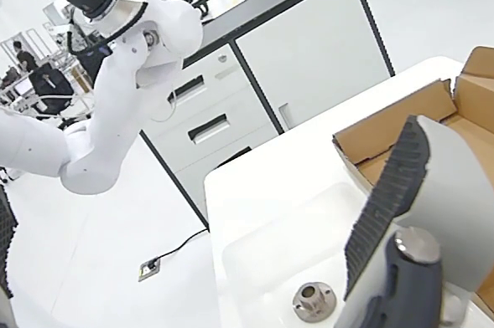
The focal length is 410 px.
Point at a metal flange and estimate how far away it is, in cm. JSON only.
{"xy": [316, 300], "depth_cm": 49.7}
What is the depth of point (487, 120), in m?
0.599
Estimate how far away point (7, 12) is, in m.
6.137
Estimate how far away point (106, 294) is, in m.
2.009
